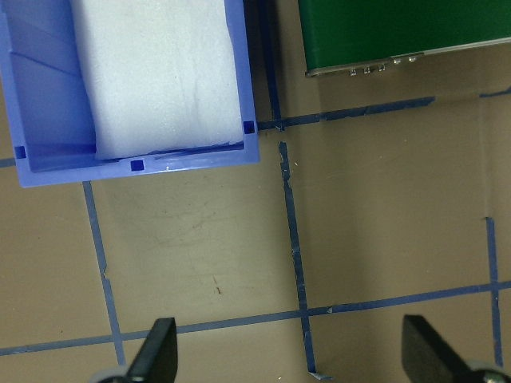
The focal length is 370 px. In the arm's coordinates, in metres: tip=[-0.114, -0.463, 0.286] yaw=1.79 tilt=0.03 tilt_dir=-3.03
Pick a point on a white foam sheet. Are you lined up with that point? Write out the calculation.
White foam sheet: at (156, 57)
Going straight down, the gripper lands at: (269, 220)
Offset right in the picture ≈ -0.118 m
Offset up in the picture ≈ 0.185 m
Picture right, in the arm's axes = (cos(yaw), sin(yaw)) = (cos(1.79), sin(1.79)) = (-0.217, 0.976)
Picture up, in the arm's axes = (-sin(yaw), cos(yaw)) = (-0.976, -0.217)
Move = offset right × picture right + offset up × picture up = -0.118 × (-0.217, 0.976) + 0.185 × (-0.976, -0.217) = (-0.155, -0.155) m
New position = tip + move = (-0.114, -0.463) + (-0.155, -0.155) = (-0.269, -0.618) m
Distance to move = √((-0.155)² + (-0.155)²) = 0.219 m
Lined up (within 0.02 m)? 0.219 ≥ 0.02, so no
